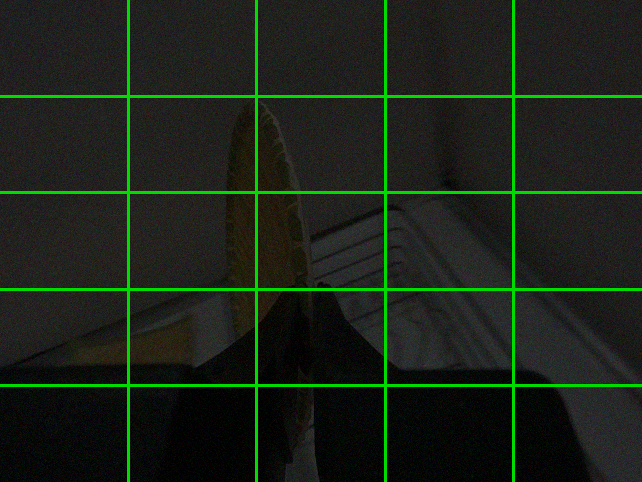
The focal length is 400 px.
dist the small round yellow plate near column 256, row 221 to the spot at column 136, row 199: 41.1 centimetres.
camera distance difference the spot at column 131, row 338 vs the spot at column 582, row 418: 20.7 centimetres.
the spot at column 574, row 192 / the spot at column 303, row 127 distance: 34.9 centimetres.
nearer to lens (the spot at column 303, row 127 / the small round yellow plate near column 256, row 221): The small round yellow plate near column 256, row 221.
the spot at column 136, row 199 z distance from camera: 55.4 centimetres.
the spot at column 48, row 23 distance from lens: 40.8 centimetres.
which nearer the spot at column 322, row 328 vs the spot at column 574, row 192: The spot at column 322, row 328.
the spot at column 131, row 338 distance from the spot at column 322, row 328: 59.8 centimetres.
